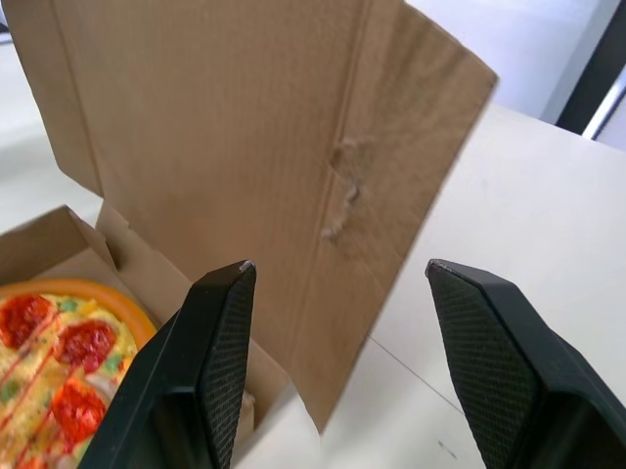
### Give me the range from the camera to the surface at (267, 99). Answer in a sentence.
Along the camera's viewing axis, the surface at (267, 99) is 0.111 meters out.

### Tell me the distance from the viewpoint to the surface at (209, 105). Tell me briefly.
The depth at the surface at (209, 105) is 0.129 meters.

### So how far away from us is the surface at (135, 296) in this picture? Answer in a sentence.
Measured from the camera, the surface at (135, 296) is 0.260 meters away.

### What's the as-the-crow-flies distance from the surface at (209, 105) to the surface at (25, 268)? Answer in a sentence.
The Euclidean distance from the surface at (209, 105) to the surface at (25, 268) measures 0.208 meters.

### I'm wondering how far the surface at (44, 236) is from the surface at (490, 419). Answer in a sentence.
Taking depth into account, the surface at (490, 419) and the surface at (44, 236) are 0.277 meters apart.

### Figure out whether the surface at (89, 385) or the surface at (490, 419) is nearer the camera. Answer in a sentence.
Of the surface at (490, 419) and the surface at (89, 385), the shallower in depth is the surface at (490, 419).

